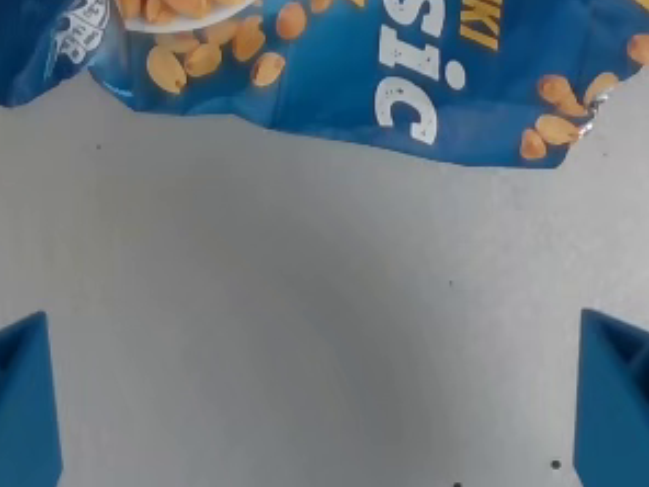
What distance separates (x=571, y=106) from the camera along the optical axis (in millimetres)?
393

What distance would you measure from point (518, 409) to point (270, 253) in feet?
0.344

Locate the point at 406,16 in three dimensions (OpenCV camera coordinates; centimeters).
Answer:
(2.4, -6.7, 39.9)

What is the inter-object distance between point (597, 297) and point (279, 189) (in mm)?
114

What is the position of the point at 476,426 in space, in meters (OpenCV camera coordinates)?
(0.054, 0.065, 0.466)

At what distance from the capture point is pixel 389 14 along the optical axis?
40.0 cm

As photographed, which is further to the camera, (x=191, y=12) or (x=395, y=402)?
(x=395, y=402)

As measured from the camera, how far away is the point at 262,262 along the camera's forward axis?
1.453 ft

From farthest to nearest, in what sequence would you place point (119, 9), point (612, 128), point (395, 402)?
point (395, 402), point (612, 128), point (119, 9)

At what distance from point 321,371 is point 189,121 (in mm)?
99

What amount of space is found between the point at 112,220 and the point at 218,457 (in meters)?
0.095

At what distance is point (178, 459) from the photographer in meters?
0.469

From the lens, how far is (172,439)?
0.466m

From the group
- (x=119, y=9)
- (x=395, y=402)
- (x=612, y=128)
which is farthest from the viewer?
(x=395, y=402)

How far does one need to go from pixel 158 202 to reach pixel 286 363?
0.235 ft

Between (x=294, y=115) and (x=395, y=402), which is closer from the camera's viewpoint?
(x=294, y=115)

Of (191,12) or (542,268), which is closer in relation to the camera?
(191,12)

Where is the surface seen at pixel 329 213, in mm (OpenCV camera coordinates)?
(2, -10, 437)

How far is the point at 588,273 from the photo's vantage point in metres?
0.447

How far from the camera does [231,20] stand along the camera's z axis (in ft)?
1.338

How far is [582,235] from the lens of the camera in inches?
17.40

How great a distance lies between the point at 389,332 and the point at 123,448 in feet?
0.340

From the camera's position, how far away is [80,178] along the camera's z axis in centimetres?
43.2
